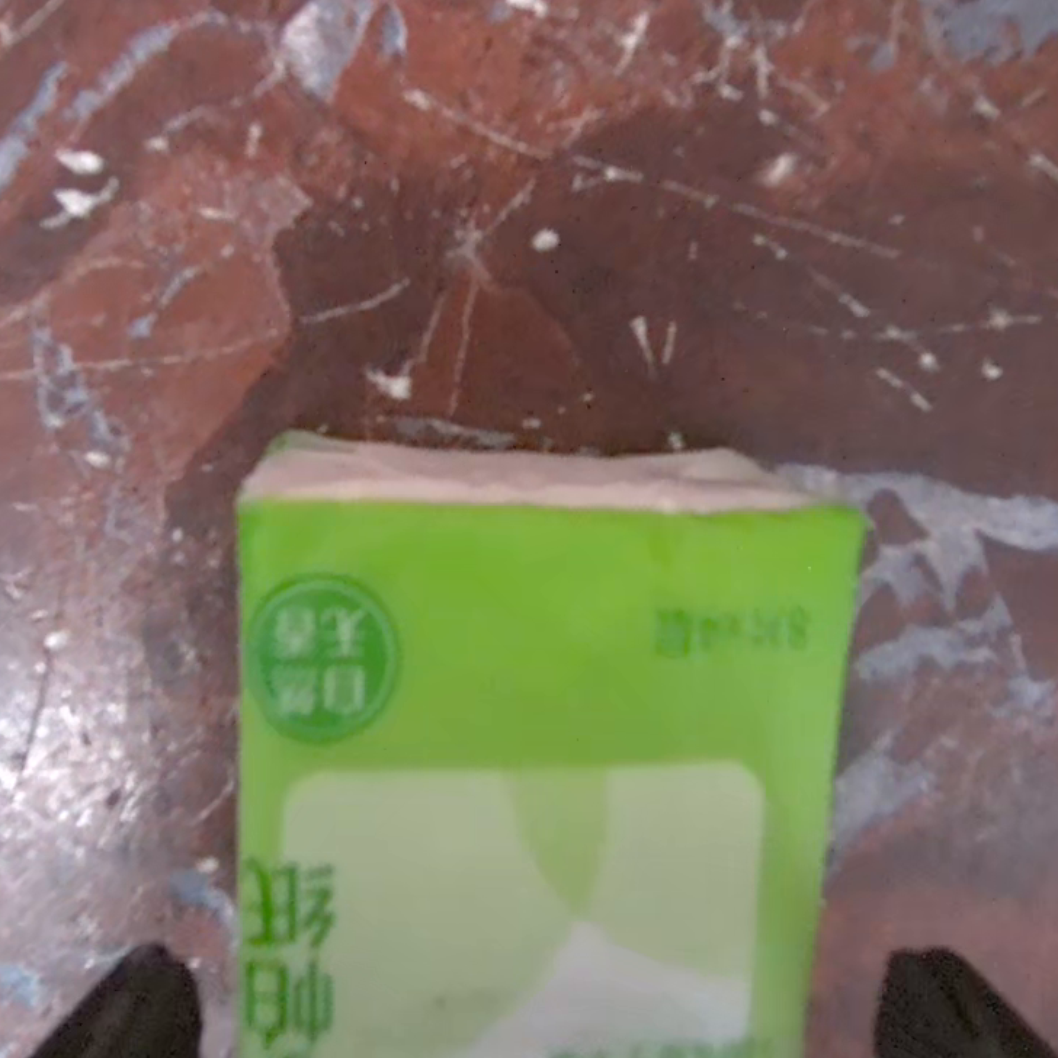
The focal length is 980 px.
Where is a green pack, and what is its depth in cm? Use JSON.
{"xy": [544, 648], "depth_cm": 7.9}
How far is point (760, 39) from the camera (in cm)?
10.1
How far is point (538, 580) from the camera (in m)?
0.079
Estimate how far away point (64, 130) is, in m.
0.094
